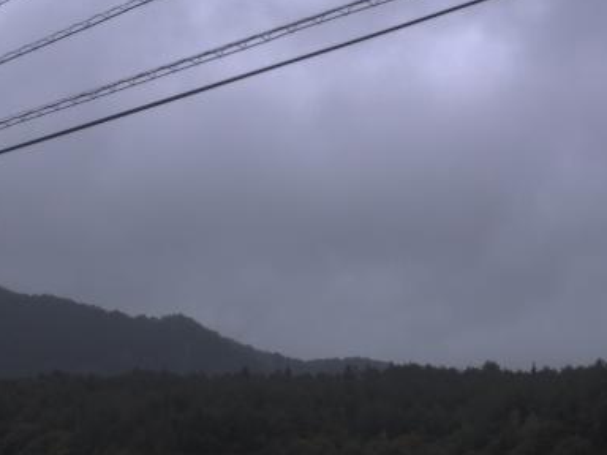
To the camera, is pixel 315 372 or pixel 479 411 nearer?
pixel 479 411

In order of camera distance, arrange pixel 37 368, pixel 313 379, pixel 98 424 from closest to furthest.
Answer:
pixel 98 424 → pixel 313 379 → pixel 37 368

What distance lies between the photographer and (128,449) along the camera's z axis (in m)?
57.3

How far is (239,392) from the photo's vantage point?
62654 mm

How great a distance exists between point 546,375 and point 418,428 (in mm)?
6966

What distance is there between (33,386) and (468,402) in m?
20.2

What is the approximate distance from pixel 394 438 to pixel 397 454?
78 centimetres

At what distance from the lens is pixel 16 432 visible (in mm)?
49385

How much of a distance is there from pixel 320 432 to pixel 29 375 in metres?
18.7

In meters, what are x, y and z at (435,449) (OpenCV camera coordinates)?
(5.87, 9.86, 55.72)

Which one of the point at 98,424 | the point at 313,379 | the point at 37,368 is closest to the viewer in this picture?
the point at 98,424

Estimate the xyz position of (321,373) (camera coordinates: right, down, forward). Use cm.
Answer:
(102, 813, 6989)

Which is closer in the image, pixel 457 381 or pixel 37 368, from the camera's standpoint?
pixel 457 381

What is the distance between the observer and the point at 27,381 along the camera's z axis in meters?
57.7

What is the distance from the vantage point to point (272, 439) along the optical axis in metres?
56.8

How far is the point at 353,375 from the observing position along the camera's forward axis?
219 feet

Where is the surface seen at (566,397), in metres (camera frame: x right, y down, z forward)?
(11.04, 7.13, 52.36)

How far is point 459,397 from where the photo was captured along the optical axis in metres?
60.9

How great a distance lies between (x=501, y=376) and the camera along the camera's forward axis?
6130 cm

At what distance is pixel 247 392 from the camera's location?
62169 mm

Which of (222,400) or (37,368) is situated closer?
(222,400)

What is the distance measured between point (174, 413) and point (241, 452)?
171 inches

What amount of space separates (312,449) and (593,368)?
1312cm
